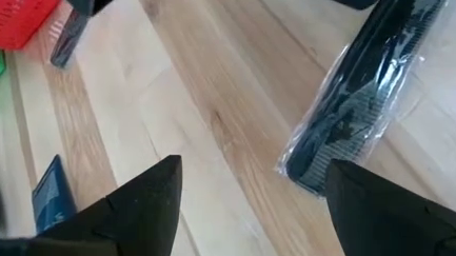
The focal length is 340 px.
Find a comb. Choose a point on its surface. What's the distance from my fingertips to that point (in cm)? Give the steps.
Where the fingertips would meet: pixel (254, 168), depth ≈ 10.9 cm
Comb: pixel (373, 69), depth ≈ 17.3 cm
Ahead = object depth - fingertip depth = 17.3 - 10.9 = 6.4 cm
Right of the fingertips ≈ 6.6 cm
Down from the fingertips ≈ -3.9 cm
Total distance = sqrt(ahead^2 + right^2 + down^2) = sqrt(6.4^2 + 6.6^2 + (-3.9)^2) = 10.0 cm
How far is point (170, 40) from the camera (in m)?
0.262
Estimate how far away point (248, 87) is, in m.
0.213
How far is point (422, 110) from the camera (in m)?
0.157
